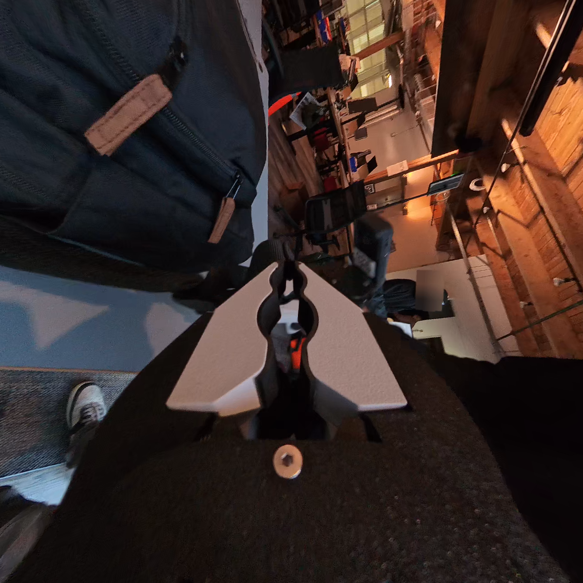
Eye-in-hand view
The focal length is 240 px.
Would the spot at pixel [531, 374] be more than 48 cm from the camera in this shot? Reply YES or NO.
NO

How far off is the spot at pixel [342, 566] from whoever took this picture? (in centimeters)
3.8 cm

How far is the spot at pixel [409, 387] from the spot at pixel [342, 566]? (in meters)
0.043 m

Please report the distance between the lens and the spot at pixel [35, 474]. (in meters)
0.711 m

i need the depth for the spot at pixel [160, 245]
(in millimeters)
245 mm

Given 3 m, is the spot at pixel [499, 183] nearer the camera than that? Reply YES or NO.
NO

